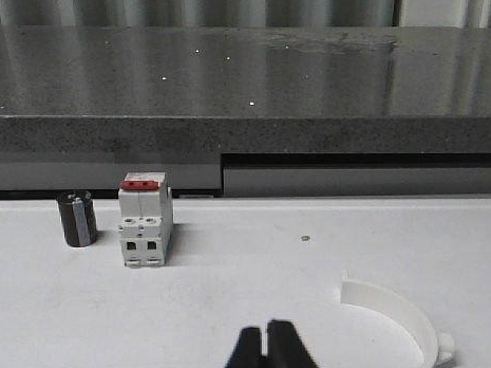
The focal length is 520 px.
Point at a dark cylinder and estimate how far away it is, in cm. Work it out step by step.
Pixel: (76, 205)
Edge pixels: (72, 190), (83, 246)
Apparent span = sqrt((83 - 72)^2 + (246 - 190)^2) = 57 px
Real span ≈ 5.3 cm
Distance from the camera = focal length * real span / apparent span = 520 * 5.3 / 57 = 48.4 cm
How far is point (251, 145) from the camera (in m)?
0.537
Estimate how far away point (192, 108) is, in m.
0.550
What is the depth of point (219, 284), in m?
0.439
